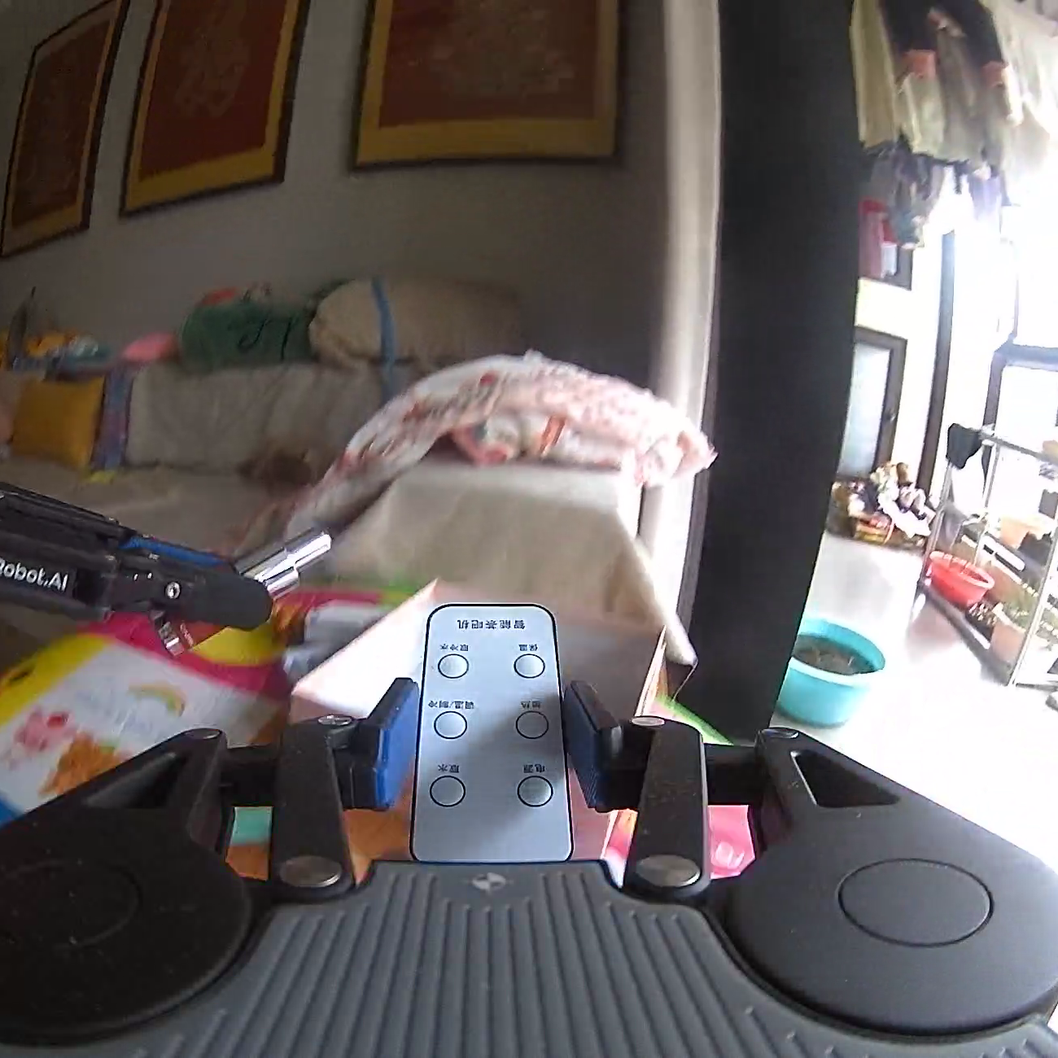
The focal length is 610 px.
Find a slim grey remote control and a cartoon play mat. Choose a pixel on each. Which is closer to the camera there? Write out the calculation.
Slim grey remote control: pixel (491, 733), depth ≈ 12.2 cm
Cartoon play mat: pixel (74, 717), depth ≈ 37.1 cm
Depths: 12.2 < 37.1
Closer to the camera: slim grey remote control
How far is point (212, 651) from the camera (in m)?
0.491
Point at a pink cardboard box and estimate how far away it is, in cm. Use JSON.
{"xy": [367, 664], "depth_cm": 42.0}
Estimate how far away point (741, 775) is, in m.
0.083
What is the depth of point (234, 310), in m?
1.295
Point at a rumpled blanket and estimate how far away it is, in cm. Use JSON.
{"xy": [522, 423], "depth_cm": 62.8}
